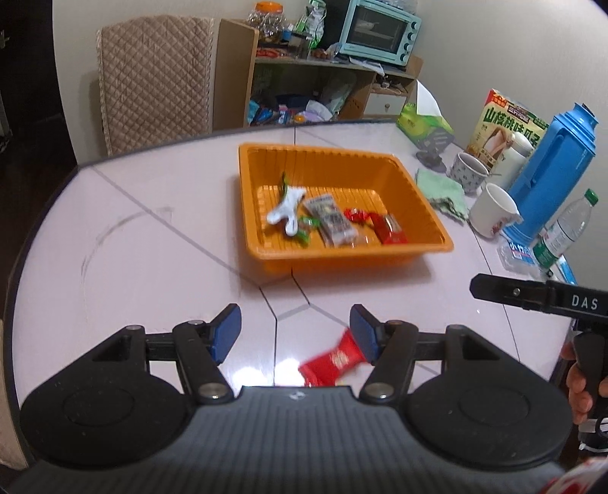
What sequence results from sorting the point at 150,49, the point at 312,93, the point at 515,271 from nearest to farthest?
the point at 515,271 < the point at 150,49 < the point at 312,93

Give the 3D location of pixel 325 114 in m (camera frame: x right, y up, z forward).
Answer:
(0.130, 0.576, 1.202)

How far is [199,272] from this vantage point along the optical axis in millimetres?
331

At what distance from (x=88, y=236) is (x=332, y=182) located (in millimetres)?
397

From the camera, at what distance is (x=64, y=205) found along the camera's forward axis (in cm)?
34.6

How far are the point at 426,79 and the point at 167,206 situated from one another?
4.557 feet

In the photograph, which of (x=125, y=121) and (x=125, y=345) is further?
(x=125, y=121)

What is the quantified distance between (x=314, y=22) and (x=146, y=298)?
4.203 feet

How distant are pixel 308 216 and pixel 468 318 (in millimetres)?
292

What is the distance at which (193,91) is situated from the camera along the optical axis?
36.76 inches

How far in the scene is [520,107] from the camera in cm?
49.7

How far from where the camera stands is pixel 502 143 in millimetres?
579

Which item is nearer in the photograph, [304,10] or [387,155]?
[387,155]

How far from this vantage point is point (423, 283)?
0.387m

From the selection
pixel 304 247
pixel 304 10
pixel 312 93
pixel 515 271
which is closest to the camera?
pixel 304 247

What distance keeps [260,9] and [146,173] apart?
0.956 meters

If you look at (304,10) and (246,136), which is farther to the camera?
(304,10)

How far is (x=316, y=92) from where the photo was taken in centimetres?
138.7

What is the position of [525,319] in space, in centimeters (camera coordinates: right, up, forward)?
(41.5, -14.4, 37.4)

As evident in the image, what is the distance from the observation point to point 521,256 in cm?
43.3

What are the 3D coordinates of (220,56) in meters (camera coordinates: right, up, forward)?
(-0.335, 0.806, 1.023)

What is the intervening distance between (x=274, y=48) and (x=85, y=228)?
39.53 inches

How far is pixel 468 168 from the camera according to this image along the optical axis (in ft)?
1.750
